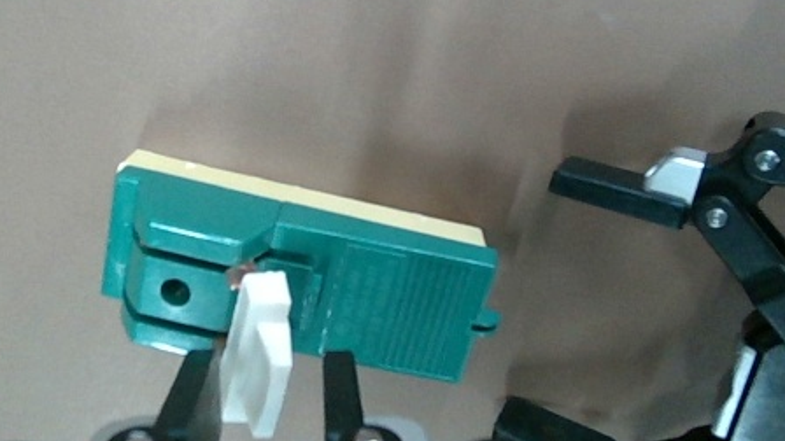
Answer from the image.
- the small white block end-to-end length: 3.8 cm
- camera-to-small white block distance: 15.8 cm
